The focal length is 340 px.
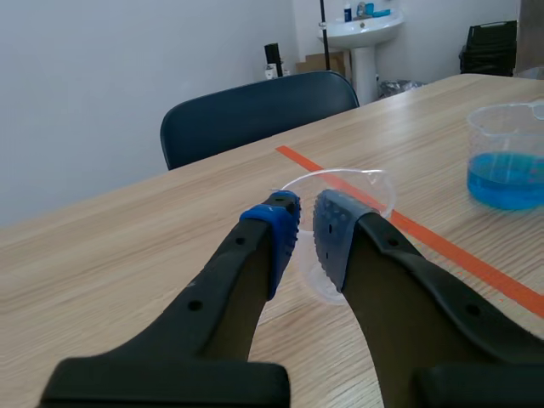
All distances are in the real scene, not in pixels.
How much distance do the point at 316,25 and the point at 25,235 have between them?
7.523 feet

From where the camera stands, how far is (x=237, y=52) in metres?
1.96

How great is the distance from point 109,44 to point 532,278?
1.81 m

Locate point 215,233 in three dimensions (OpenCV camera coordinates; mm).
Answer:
(-71, 28, 403)

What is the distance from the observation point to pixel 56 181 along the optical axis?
152.4 centimetres

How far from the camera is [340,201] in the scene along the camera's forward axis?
0.451 ft

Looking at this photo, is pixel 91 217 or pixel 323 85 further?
pixel 323 85

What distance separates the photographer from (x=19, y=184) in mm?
1439

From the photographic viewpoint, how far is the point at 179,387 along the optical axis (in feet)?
0.16

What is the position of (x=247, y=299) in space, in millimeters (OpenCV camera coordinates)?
(-9, 28, 105)

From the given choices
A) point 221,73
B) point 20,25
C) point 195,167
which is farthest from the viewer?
point 221,73

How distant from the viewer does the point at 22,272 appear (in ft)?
1.32

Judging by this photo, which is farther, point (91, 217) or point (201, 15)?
point (201, 15)

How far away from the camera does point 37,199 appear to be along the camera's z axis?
1.49 meters

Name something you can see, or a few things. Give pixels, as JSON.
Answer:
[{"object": "empty beaker", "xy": [320, 284]}]

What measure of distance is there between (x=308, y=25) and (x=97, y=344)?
240.2cm

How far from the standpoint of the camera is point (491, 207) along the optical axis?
0.35 m

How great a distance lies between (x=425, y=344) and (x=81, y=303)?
0.35 meters
